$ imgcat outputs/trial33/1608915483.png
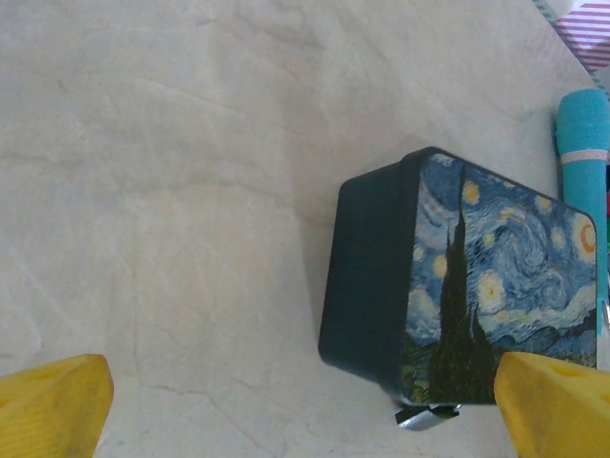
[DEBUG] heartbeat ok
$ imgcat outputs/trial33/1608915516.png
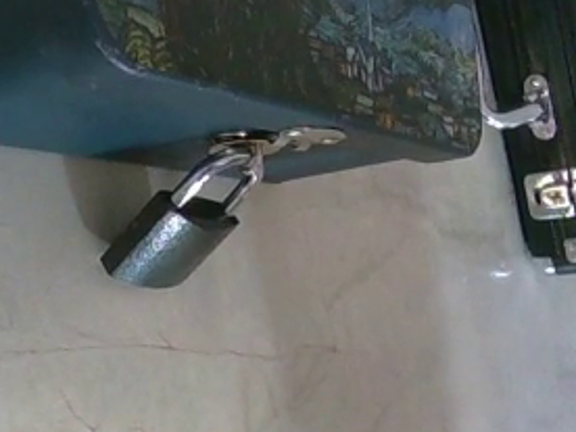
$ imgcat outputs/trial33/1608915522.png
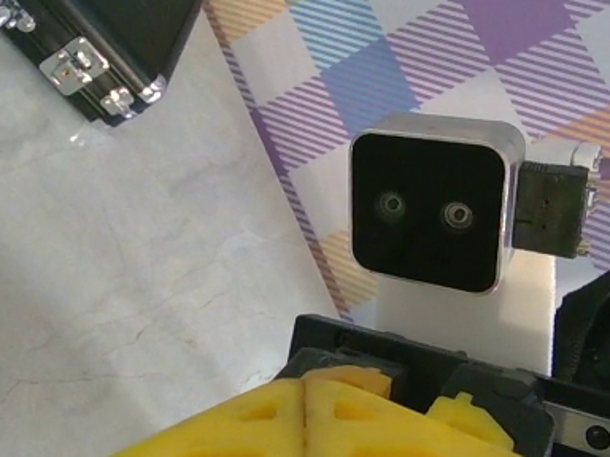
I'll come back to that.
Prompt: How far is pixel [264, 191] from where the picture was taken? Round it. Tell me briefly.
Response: The camera depth at pixel [264, 191] is 64 centimeters.

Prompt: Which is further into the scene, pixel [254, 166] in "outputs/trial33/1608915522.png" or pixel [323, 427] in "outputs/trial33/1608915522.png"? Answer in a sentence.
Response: From the camera's viewpoint, the farther of pixel [254, 166] in "outputs/trial33/1608915522.png" and pixel [323, 427] in "outputs/trial33/1608915522.png" is pixel [254, 166] in "outputs/trial33/1608915522.png".

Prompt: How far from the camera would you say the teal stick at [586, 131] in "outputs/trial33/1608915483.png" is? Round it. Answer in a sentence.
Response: The camera sees the teal stick at [586, 131] in "outputs/trial33/1608915483.png" at a depth of 36 centimeters.

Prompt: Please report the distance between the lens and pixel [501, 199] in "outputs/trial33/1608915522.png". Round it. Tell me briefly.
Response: The camera is separated from pixel [501, 199] in "outputs/trial33/1608915522.png" by 15 centimeters.

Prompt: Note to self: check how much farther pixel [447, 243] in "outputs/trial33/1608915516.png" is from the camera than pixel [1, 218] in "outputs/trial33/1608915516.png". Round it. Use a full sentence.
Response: The depth of pixel [447, 243] in "outputs/trial33/1608915516.png" minus the depth of pixel [1, 218] in "outputs/trial33/1608915516.png" comes out to 23 centimeters.

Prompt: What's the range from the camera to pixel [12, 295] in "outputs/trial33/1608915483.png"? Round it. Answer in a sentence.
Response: The picture puts pixel [12, 295] in "outputs/trial33/1608915483.png" at a depth of 17 centimeters.

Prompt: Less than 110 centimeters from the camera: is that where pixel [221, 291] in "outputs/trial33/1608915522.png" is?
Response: yes

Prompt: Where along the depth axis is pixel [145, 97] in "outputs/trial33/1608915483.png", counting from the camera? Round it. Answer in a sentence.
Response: The picture puts pixel [145, 97] in "outputs/trial33/1608915483.png" at a depth of 21 centimeters.

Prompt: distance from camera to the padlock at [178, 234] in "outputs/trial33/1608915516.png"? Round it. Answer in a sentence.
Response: The padlock at [178, 234] in "outputs/trial33/1608915516.png" has a depth from the camera of 22 centimeters.

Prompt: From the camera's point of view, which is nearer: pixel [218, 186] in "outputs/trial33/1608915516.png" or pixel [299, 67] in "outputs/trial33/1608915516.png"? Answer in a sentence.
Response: Looking at pixel [218, 186] in "outputs/trial33/1608915516.png" and pixel [299, 67] in "outputs/trial33/1608915516.png", the camera sits closer to pixel [299, 67] in "outputs/trial33/1608915516.png".

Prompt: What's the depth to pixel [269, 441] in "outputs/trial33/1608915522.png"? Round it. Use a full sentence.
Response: The distance from the camera to pixel [269, 441] in "outputs/trial33/1608915522.png" comes out to 7 centimeters.

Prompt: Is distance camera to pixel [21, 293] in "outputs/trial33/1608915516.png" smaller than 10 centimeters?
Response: no

